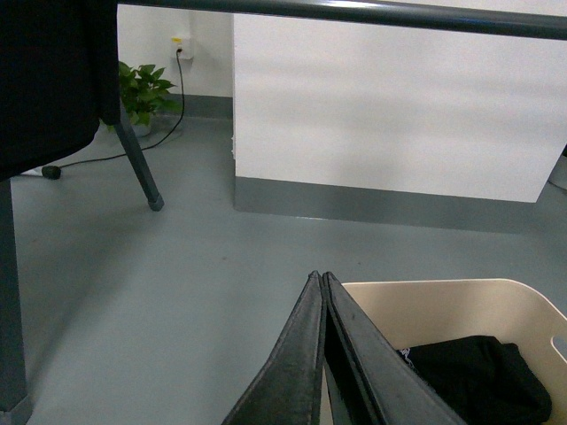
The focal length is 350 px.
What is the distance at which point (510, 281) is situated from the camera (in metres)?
0.566

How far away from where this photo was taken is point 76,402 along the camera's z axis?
60.8 cm

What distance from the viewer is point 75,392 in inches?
24.52

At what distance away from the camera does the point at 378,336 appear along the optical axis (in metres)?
0.073

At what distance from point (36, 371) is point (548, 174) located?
1349mm

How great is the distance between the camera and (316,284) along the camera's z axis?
0.090 metres

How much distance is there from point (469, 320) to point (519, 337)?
8.0 cm

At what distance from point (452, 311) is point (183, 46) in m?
1.506

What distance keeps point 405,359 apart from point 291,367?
63.5 centimetres

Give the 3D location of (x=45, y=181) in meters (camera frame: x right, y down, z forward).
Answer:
(-0.828, -0.128, 1.221)

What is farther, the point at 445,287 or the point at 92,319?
the point at 92,319

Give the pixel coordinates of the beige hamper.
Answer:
(443,305)

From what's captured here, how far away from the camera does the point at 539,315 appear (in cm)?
55.6

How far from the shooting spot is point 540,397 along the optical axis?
0.528 metres

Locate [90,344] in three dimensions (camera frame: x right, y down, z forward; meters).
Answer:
(-0.387, 0.256, 0.705)

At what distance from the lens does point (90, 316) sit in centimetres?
76.3

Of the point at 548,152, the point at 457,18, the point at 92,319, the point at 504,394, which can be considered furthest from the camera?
the point at 548,152

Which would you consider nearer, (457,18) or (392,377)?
(392,377)
